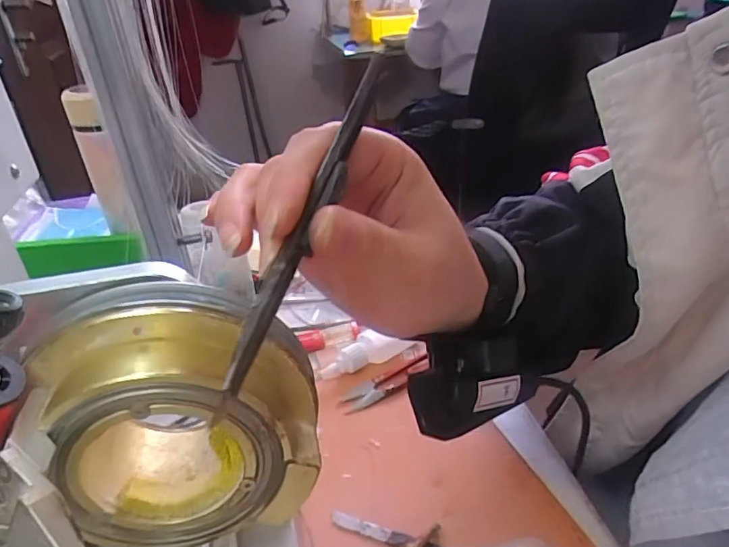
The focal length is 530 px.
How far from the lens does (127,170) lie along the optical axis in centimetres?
35.1

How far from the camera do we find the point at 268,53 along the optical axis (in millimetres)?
1887

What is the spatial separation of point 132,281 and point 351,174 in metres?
0.10

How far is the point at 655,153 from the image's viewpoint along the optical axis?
0.22 metres

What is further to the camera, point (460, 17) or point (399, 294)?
point (460, 17)

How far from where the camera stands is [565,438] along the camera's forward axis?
1.389ft

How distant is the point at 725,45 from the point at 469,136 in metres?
1.05

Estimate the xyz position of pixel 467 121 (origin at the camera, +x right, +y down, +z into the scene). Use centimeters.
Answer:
(23.8, -35.2, 121.5)

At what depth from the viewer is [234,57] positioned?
180.0 centimetres

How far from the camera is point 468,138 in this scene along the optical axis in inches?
48.65

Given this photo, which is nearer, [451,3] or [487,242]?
[487,242]

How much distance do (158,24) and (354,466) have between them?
339 millimetres

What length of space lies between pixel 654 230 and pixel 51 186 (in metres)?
1.15

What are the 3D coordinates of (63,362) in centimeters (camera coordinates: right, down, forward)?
(-10.9, 3.3, 19.1)

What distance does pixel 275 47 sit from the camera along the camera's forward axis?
1.89 metres

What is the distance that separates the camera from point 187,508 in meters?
0.22

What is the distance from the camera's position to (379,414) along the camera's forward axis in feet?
1.36

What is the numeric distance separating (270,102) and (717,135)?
1963 millimetres

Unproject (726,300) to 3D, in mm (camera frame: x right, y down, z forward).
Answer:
(174, 13, 253)

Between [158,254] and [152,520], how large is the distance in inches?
8.36

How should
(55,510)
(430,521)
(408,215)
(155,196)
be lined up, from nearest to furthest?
(55,510) < (408,215) < (430,521) < (155,196)

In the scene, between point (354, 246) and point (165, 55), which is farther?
point (165, 55)

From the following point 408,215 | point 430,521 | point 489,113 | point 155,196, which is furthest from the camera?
point 489,113
